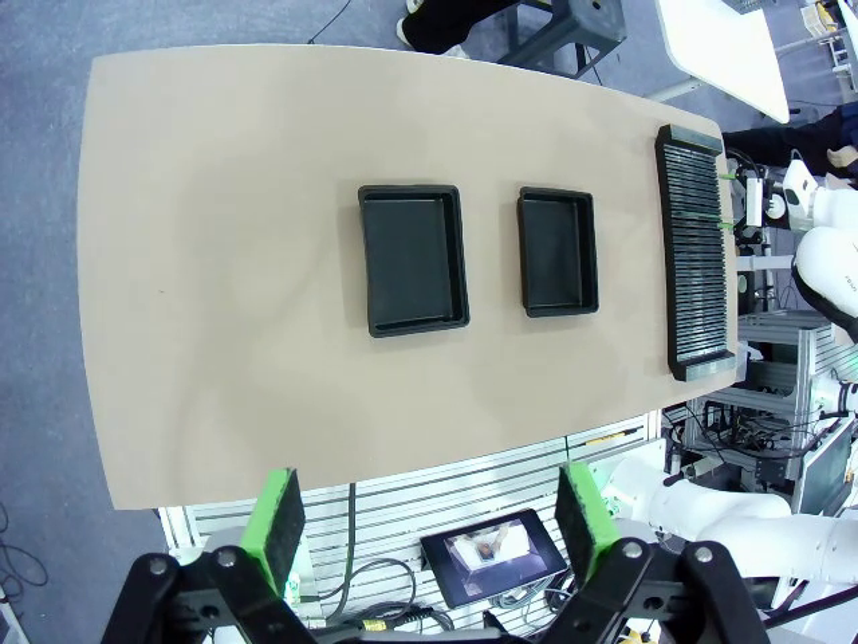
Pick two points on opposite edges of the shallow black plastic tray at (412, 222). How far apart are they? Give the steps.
Real size: about 18.9 cm
Opposite edges: (409, 185), (419, 331)
Apparent size = sqrt((419 - 409)^2 + (331 - 185)^2) = 146 px
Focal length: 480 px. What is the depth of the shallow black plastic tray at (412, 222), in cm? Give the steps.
Depth = focal length * real size / apparent size = 480 * 18.9 / 146 = 62.1 cm
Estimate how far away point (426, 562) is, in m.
0.831
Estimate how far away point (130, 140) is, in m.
0.487
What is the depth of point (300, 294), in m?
0.586
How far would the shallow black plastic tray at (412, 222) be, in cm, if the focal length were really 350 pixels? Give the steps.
Depth = focal length * real size / apparent size = 350 * 18.9 / 146 = 45.3 cm
